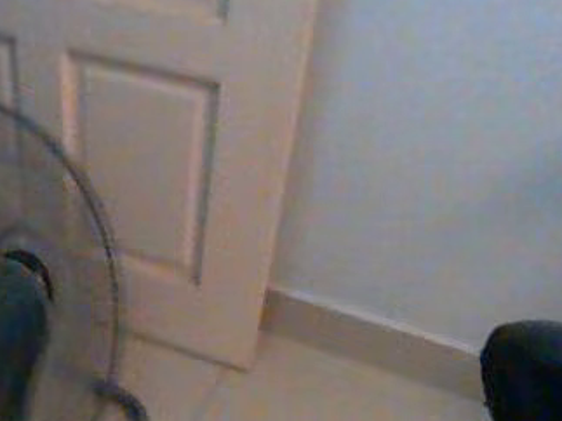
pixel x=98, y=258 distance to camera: 891 millimeters
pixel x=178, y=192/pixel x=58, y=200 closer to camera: pixel x=58, y=200
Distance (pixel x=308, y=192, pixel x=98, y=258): 335 millimeters
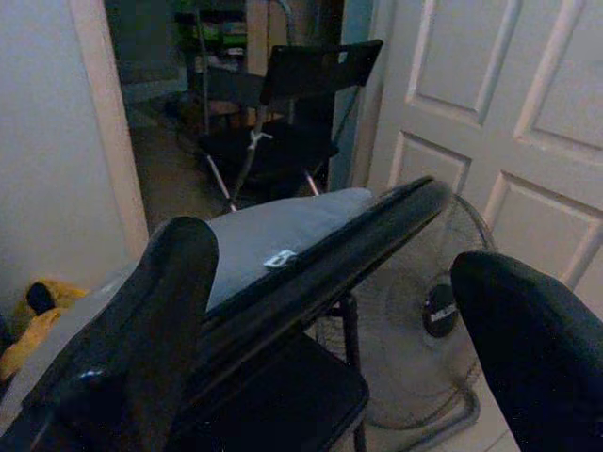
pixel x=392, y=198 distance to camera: 224 millimeters
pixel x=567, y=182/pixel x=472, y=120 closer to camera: pixel x=567, y=182
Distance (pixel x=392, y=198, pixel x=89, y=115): 680 millimeters
